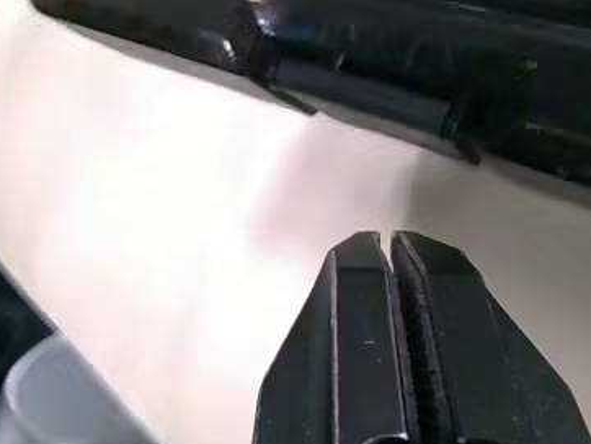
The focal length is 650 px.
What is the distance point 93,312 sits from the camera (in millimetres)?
173

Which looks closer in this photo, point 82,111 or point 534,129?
point 534,129

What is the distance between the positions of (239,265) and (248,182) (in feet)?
0.064

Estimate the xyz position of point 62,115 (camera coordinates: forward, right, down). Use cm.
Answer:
(18.8, -6.8, -3.2)

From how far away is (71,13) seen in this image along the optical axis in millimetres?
116

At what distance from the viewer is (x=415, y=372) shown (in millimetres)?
69

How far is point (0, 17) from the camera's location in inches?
8.25

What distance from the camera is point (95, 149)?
179mm

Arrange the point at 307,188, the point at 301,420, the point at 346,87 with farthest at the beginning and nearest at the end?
the point at 307,188
the point at 346,87
the point at 301,420

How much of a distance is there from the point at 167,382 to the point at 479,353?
0.108 m

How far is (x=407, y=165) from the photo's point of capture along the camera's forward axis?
12.9cm

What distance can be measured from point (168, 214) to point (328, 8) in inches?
3.47

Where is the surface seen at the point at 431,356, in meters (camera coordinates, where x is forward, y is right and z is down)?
(0.067, 0.014, 0.014)

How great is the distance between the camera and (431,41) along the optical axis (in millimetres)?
80

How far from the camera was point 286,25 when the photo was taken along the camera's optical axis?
9.0 centimetres

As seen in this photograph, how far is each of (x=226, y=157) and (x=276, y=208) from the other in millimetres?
19

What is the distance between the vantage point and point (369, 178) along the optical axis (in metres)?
0.134

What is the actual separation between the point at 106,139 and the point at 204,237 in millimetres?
45

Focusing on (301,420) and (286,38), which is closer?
(301,420)

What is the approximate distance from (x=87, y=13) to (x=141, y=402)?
9.6 centimetres

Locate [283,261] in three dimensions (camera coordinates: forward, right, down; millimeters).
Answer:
(145, -3, 9)

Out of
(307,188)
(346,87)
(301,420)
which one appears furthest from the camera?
(307,188)

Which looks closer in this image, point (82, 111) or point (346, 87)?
point (346, 87)
